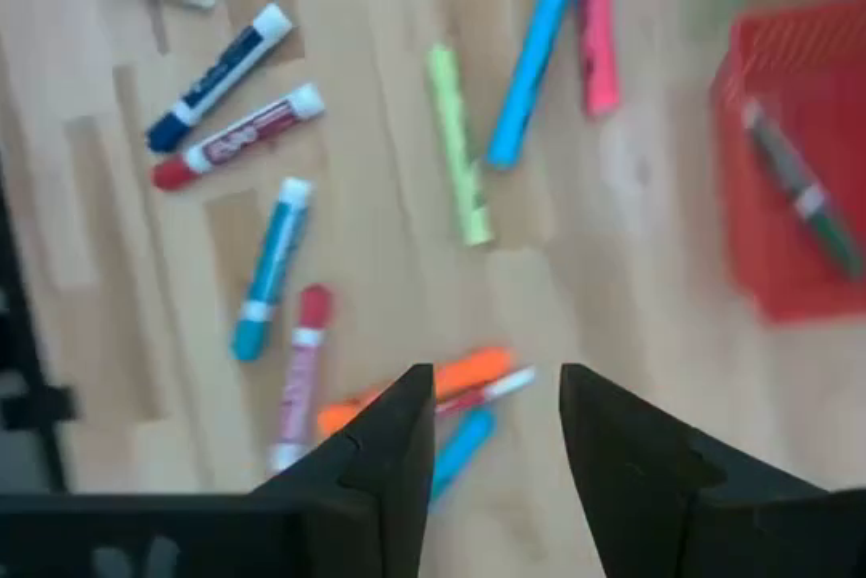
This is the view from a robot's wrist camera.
Q1. Given that the red basket near (839, 65) won't move, must the green marker near (443, 71) go left or right to reach it?
A1. Right

Q2. Which horizontal direction in the frame leads the red basket near (839, 65) to the pink marker near (315, 297)?
A2. Left

Q3. Given the green marker near (443, 71), is the pink marker near (315, 297) down or up from it in the picture?
A3. Down

Q4. In image coordinates, must the pink marker near (315, 297) move up or down to reach the red basket near (839, 65)?
A4. Up

